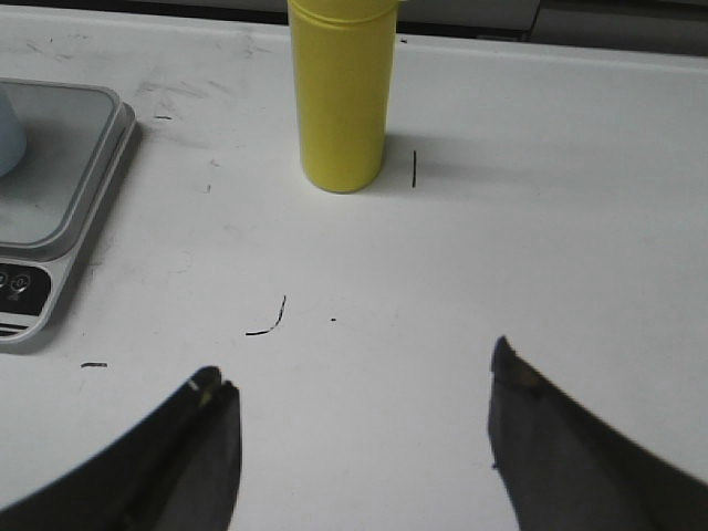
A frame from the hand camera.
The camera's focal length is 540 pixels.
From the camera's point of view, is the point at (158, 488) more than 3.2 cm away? yes
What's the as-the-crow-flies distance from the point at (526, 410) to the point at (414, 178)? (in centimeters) 33.9 cm
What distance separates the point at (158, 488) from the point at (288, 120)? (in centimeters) 40.3 cm
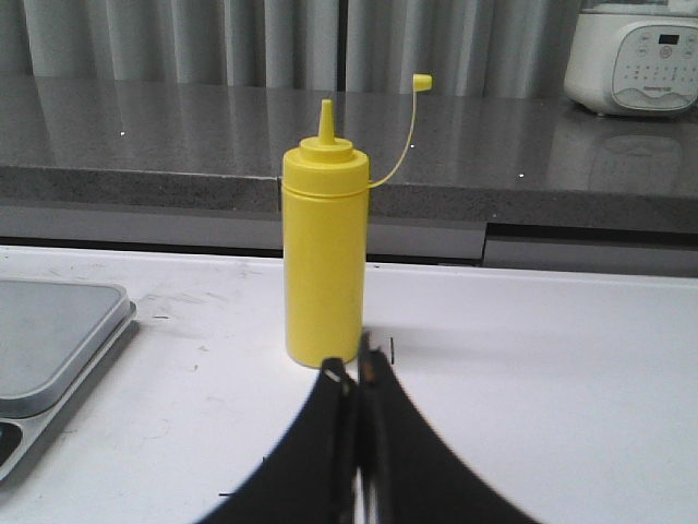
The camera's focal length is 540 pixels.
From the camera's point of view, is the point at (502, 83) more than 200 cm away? no
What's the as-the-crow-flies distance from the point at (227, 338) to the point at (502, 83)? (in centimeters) 91.5 cm
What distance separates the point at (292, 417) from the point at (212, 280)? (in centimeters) 22.2 cm
